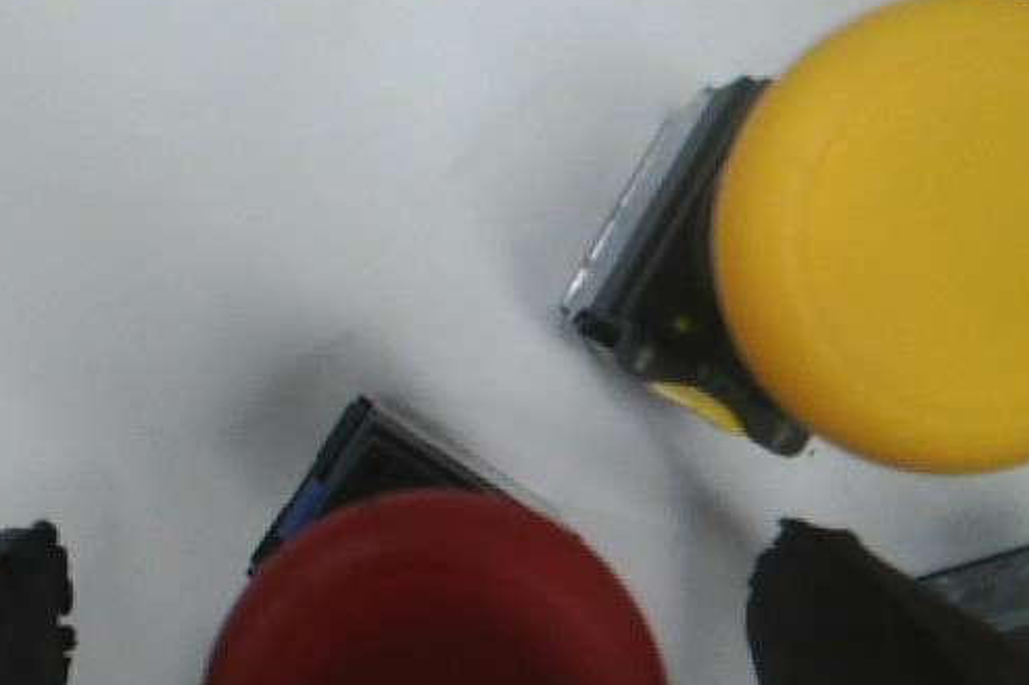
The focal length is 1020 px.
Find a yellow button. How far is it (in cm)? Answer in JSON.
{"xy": [898, 207], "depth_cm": 7.9}
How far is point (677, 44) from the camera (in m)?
0.15
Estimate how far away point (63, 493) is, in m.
0.15
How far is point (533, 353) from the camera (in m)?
0.16
